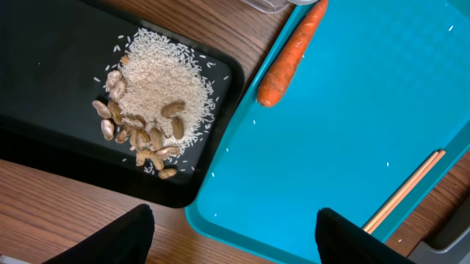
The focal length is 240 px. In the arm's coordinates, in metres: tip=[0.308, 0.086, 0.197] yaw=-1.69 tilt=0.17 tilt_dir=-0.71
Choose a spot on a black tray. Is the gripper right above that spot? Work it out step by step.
Black tray: pixel (59, 33)
Spot straight below the gripper: (219, 109)
Offset right in the image ≈ -0.165 m
Offset up in the image ≈ 0.081 m
Image right, in the arm's axes = (cos(yaw), sin(yaw)) = (cos(-1.69), sin(-1.69)) = (-0.119, -0.993)
Image up, in the arm's axes = (-sin(yaw), cos(yaw)) = (0.993, -0.119)
Move = offset right · image right + offset up · image up = -0.165 · (-0.119, -0.993) + 0.081 · (0.993, -0.119) = (0.100, 0.154) m
Target = tip + move = (0.308, 0.086) + (0.100, 0.154) = (0.408, 0.240) m
Distance to move = √(0.100² + 0.154²) = 0.184 m
Lined up (within 0.02 m)? 0.184 ≥ 0.02, so no
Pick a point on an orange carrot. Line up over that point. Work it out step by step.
Orange carrot: pixel (277, 77)
Spot straight below the gripper: (219, 109)
Offset right in the image ≈ 0.062 m
Offset up in the image ≈ 0.040 m
Image right, in the arm's axes = (cos(yaw), sin(yaw)) = (cos(-1.69), sin(-1.69)) = (-0.119, -0.993)
Image up, in the arm's axes = (-sin(yaw), cos(yaw)) = (0.993, -0.119)
Move = offset right · image right + offset up · image up = 0.062 · (-0.119, -0.993) + 0.040 · (0.993, -0.119) = (0.032, -0.066) m
Target = tip + move = (0.308, 0.086) + (0.032, -0.066) = (0.340, 0.020) m
Distance to move = √(0.032² + (-0.066)²) = 0.073 m
Lined up already (within 0.02 m)? 0.073 ≥ 0.02, so no
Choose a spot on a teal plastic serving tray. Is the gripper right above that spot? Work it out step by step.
Teal plastic serving tray: pixel (327, 150)
Spot straight below the gripper: (219, 109)
Offset right in the image ≈ 0.142 m
Offset up in the image ≈ -0.058 m
Image right, in the arm's axes = (cos(yaw), sin(yaw)) = (cos(-1.69), sin(-1.69)) = (-0.119, -0.993)
Image up, in the arm's axes = (-sin(yaw), cos(yaw)) = (0.993, -0.119)
Move = offset right · image right + offset up · image up = 0.142 · (-0.119, -0.993) + (-0.058) · (0.993, -0.119) = (-0.074, -0.134) m
Target = tip + move = (0.308, 0.086) + (-0.074, -0.134) = (0.234, -0.048) m
Distance to move = √((-0.074)² + (-0.134)²) = 0.153 m
Lined up (within 0.02 m)? 0.153 ≥ 0.02, so no
